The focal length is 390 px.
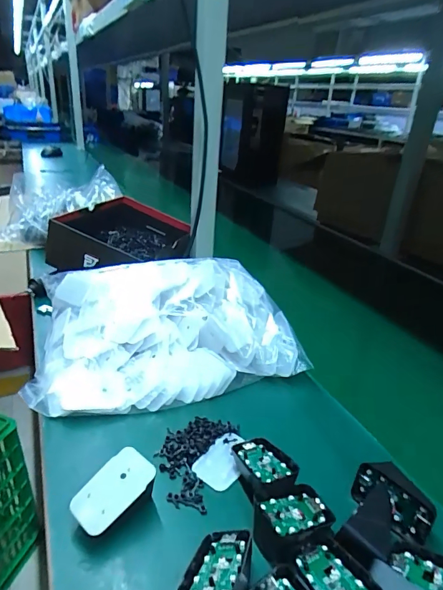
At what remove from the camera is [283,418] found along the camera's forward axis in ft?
1.599

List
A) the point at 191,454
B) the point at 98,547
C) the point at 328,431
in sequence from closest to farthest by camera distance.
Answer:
the point at 98,547
the point at 191,454
the point at 328,431

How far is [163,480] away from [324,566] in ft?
0.531

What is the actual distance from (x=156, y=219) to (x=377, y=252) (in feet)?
1.956

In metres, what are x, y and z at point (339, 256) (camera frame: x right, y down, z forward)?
(0.360, -0.117, 1.194)

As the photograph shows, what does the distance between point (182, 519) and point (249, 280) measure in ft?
1.110

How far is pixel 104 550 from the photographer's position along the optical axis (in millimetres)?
329

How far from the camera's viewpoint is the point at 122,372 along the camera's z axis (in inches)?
18.85

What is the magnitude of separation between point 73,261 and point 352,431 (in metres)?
0.516

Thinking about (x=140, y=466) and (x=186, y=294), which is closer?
(x=140, y=466)

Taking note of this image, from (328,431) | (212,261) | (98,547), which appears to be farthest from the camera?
(212,261)

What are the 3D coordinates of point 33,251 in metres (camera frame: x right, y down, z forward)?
(-0.429, -0.099, 0.890)

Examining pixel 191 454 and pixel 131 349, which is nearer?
pixel 191 454

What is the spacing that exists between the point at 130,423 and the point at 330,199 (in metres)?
0.952

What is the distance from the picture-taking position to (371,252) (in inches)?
42.07

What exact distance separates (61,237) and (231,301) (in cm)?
33.3

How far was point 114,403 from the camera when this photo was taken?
0.454 m

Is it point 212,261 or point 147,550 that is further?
point 212,261

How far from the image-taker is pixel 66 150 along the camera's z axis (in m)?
2.122

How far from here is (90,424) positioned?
17.63 inches

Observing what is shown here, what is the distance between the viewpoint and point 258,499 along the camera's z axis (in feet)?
1.103

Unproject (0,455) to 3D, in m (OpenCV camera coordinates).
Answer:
(-0.509, 0.370, 0.898)

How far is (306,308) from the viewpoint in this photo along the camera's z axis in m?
0.949
